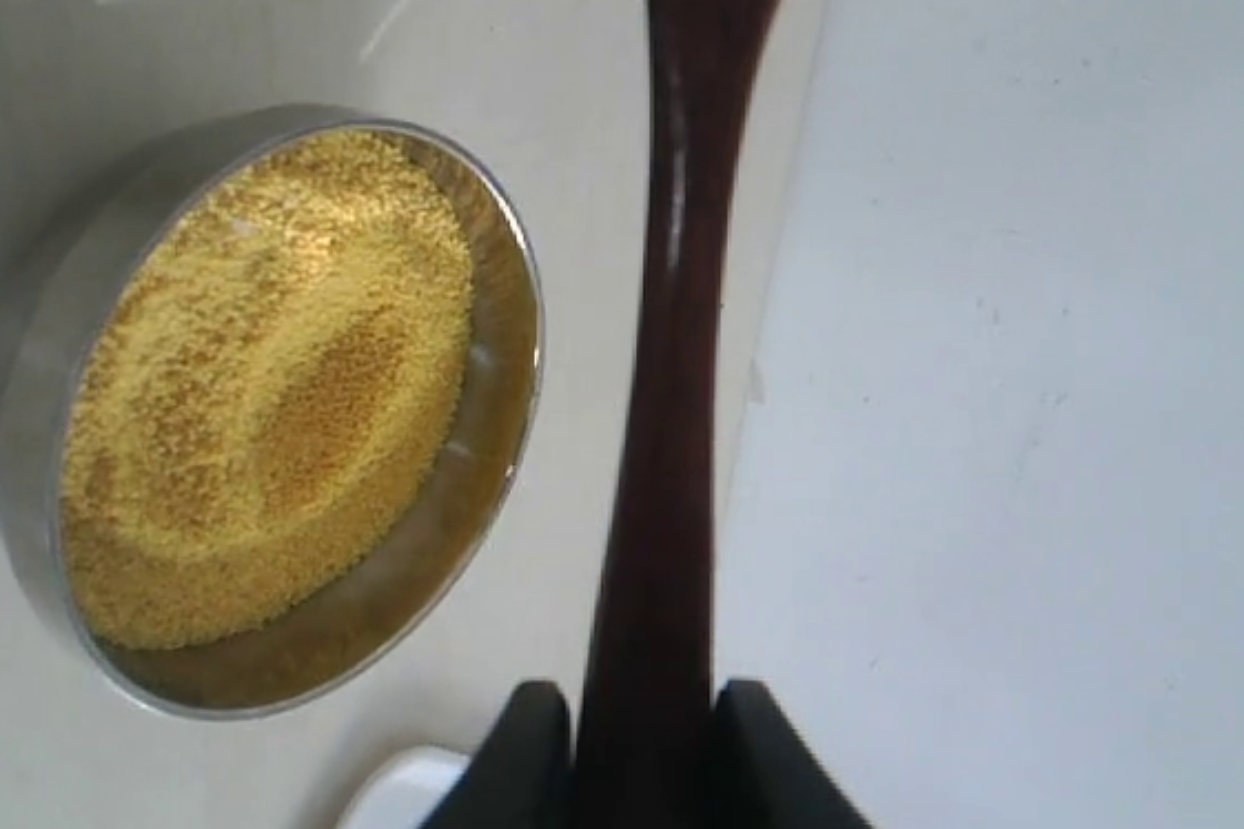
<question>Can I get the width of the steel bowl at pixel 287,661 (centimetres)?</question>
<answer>13.3</answer>
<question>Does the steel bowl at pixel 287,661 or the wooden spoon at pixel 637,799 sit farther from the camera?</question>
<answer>steel bowl</answer>
